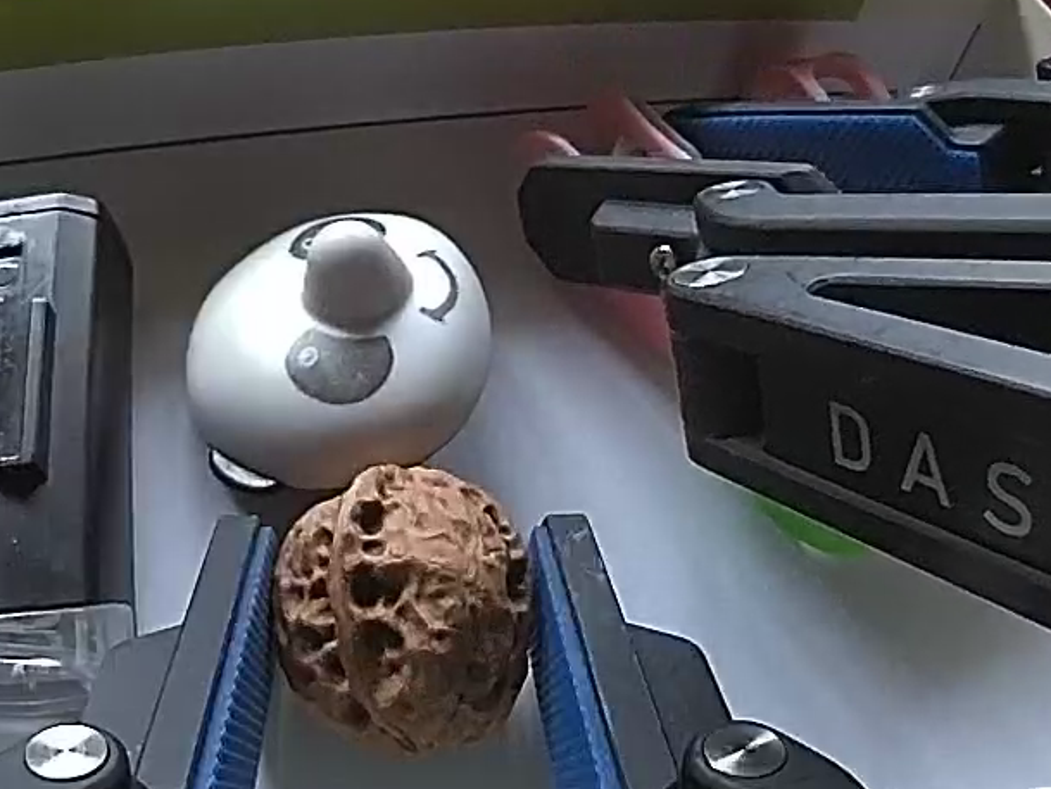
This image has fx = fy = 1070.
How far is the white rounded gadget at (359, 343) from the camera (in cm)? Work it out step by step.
Actual size ~ 3.9 cm
Endpoints: (188, 398), (486, 303)
Size in the image = sqrt((486 - 188)**2 + (398 - 303)**2) = 313 px
Depth = focal length * actual size / size in the image = 1070 * 3.9 / 313 = 13.3 cm
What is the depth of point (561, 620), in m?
0.098
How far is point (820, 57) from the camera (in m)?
0.175
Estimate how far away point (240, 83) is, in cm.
16.6
